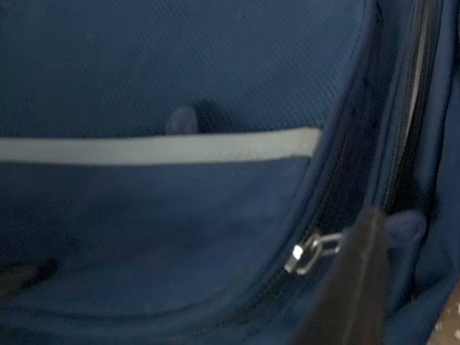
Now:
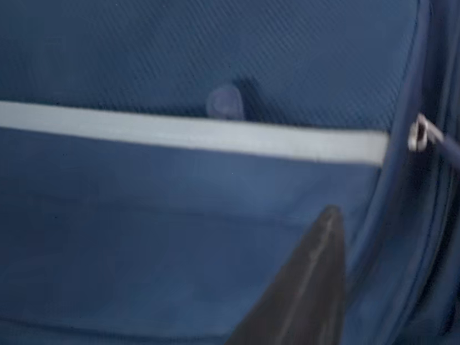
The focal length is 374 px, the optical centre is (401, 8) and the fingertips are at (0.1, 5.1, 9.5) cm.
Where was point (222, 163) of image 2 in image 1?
[176, 173]
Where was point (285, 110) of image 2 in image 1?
[237, 120]
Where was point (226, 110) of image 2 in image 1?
[181, 127]
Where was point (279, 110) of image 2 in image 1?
[232, 121]
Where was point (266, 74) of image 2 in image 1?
[224, 91]
